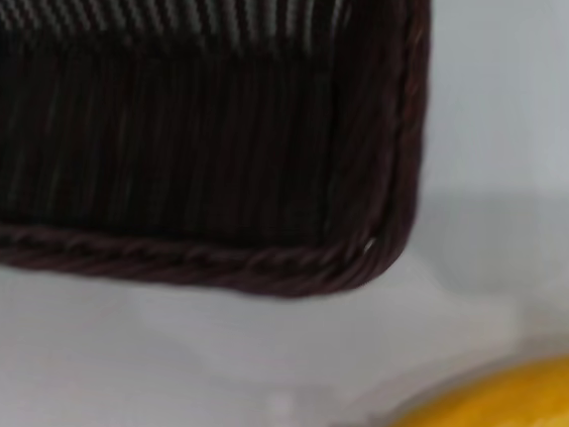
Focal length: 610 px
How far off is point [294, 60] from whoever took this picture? about 0.366 meters
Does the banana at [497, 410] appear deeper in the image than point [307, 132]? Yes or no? no
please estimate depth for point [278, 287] about 0.205 meters
